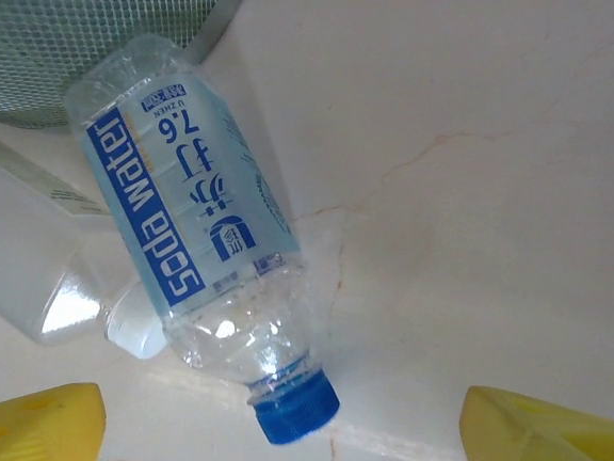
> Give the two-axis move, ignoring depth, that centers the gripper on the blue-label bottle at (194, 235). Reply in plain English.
Getting the TCP in line with the blue-label bottle at (194, 235) takes 3.1 centimeters to the left and 1.4 centimeters up.
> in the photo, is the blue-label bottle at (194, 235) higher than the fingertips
Yes.
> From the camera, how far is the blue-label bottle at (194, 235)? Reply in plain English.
From the viewpoint of this photo, the blue-label bottle at (194, 235) is 14.5 centimeters away.
